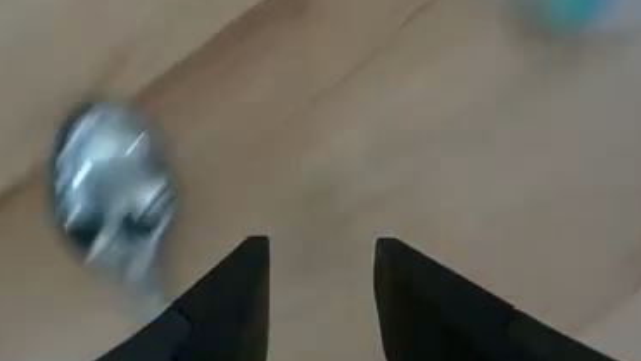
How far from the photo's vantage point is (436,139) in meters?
0.173

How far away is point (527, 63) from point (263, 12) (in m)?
0.082

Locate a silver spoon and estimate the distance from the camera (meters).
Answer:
(111, 190), 0.164 meters

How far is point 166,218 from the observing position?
0.544 ft

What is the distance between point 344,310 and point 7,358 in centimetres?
10.3

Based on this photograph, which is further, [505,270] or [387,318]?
[505,270]

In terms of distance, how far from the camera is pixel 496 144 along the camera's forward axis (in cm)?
17.5

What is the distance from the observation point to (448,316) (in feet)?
0.241

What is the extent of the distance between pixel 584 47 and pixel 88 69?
151 millimetres

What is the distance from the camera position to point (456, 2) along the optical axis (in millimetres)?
173

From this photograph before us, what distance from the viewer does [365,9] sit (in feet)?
0.558

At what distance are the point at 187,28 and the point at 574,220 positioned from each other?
132 mm

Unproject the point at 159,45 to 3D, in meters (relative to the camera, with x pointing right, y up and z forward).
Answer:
(-0.048, 0.041, 0.164)

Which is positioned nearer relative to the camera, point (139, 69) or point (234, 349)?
point (234, 349)

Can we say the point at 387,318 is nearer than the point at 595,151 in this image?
Yes

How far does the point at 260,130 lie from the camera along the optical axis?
0.168 meters

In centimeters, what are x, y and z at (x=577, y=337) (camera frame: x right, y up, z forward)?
(7.9, -4.9, 17.9)

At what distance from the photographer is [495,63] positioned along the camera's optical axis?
0.572ft
